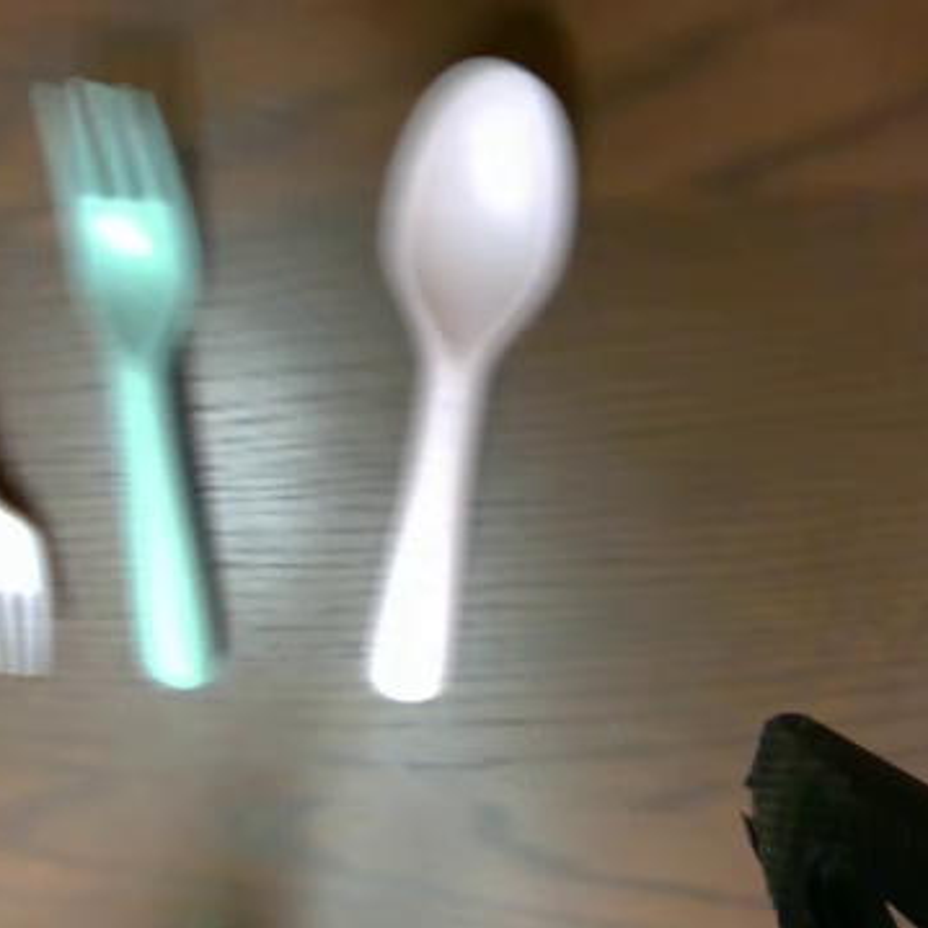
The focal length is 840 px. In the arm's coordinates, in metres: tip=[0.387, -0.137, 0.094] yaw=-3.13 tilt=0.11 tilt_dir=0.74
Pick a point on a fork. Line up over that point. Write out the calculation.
Fork: pixel (109, 153)
Going straight down, the gripper lands at: (393, 386)
Gap right in the picture ≈ -0.059 m
Gap up in the picture ≈ 0.050 m
Picture right, in the arm's axes = (cos(yaw), sin(yaw)) = (cos(-3.13), sin(-3.13)) = (-1.000, -0.012)
Picture up, in the arm's axes = (-sin(yaw), cos(yaw)) = (0.012, -1.000)
Move = gap right · picture right + gap up · picture up = -0.059 · (-1.000, -0.012) + 0.050 · (0.012, -1.000) = (0.060, -0.049) m
Goal = tip + move = (0.387, -0.137) + (0.060, -0.049) = (0.447, -0.186) m
Length of the move = √(0.060² + (-0.049)²) = 0.077 m
Already lined up (within 0.02 m)? 0.077 ≥ 0.02, so no
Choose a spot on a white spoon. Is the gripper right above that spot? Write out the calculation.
White spoon: pixel (482, 171)
Going straight down, the gripper lands at: (393, 386)
Gap right in the picture ≈ 0.017 m
Gap up in the picture ≈ 0.049 m
Picture right, in the arm's axes = (cos(yaw), sin(yaw)) = (cos(-3.13), sin(-3.13)) = (-1.000, -0.012)
Picture up, in the arm's axes = (-sin(yaw), cos(yaw)) = (0.012, -1.000)
Move = gap right · picture right + gap up · picture up = 0.017 · (-1.000, -0.012) + 0.049 · (0.012, -1.000) = (-0.016, -0.049) m
Goal = tip + move = (0.387, -0.137) + (-0.016, -0.049) = (0.371, -0.186) m
Length of the move = √((-0.016)² + (-0.049)²) = 0.052 m
Lined up (within 0.02 m)? 0.052 ≥ 0.02, so no
